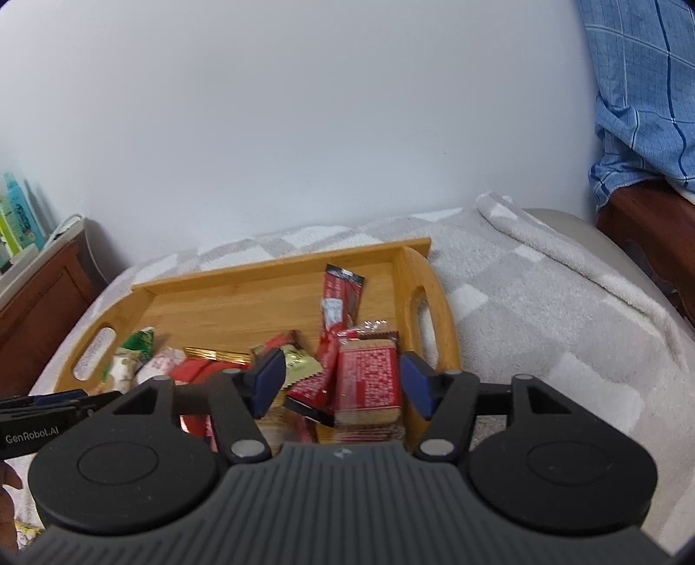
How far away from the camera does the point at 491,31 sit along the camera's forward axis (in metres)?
0.318

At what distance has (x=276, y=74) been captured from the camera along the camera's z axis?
1.269ft

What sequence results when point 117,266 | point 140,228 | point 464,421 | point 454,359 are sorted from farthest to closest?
point 117,266
point 140,228
point 454,359
point 464,421

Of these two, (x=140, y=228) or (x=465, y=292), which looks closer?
(x=465, y=292)

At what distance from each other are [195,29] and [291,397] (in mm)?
502

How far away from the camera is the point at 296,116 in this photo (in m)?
0.424

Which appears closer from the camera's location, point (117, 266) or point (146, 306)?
point (146, 306)

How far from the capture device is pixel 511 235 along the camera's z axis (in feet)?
1.146

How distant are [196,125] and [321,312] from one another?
383 mm

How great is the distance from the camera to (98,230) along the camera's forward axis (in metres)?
0.554

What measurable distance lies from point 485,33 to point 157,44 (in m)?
0.490

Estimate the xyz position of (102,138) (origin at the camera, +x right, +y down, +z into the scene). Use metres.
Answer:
(-0.448, -0.255, 0.435)

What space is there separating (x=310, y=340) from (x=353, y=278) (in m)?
0.073

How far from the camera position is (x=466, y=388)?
84 mm

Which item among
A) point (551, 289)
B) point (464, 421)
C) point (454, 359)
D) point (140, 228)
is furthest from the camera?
point (140, 228)

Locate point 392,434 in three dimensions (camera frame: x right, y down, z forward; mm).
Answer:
(26, 85, 159)

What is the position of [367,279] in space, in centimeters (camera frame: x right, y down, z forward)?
(2.2, 0.3, 30.9)

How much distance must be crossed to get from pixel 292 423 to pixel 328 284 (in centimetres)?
13.3

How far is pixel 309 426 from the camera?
17.7 cm

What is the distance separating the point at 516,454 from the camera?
5.0 cm

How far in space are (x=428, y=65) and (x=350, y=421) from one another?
0.435 metres

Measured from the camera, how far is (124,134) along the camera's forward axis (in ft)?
1.424

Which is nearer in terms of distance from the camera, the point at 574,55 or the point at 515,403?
the point at 515,403
